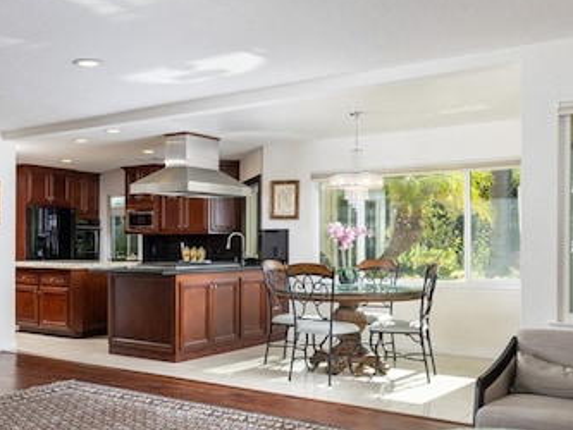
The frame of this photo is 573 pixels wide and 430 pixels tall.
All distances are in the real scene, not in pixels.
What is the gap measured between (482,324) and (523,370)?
373cm

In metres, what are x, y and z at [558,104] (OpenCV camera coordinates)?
(1.58, -0.65, 4.26)

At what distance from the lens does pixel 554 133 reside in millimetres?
4264

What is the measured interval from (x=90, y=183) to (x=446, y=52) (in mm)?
7349

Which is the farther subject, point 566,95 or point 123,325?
point 123,325

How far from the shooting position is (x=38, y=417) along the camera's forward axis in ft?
13.4

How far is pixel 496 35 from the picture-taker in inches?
163

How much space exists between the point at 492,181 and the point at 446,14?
385cm

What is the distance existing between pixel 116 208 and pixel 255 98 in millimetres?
5884

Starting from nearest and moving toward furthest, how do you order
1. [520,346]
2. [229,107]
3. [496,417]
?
1. [496,417]
2. [520,346]
3. [229,107]

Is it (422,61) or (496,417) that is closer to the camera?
(496,417)

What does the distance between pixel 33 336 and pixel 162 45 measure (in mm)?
5335

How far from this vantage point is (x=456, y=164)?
23.9 feet

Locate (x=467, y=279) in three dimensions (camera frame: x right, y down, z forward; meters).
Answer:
(1.85, 0.68, 7.32)

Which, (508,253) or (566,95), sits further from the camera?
(508,253)

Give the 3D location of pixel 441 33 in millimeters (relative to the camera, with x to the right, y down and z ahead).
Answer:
(867, -1035, 4064)

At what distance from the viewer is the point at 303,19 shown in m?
3.71

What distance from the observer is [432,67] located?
15.3 feet

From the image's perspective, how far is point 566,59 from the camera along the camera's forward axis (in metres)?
4.27

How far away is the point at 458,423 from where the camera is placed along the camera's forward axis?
431 cm

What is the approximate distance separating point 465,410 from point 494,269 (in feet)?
9.19

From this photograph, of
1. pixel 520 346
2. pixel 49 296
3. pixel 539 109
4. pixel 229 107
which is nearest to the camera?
pixel 520 346

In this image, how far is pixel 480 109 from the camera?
6346 millimetres
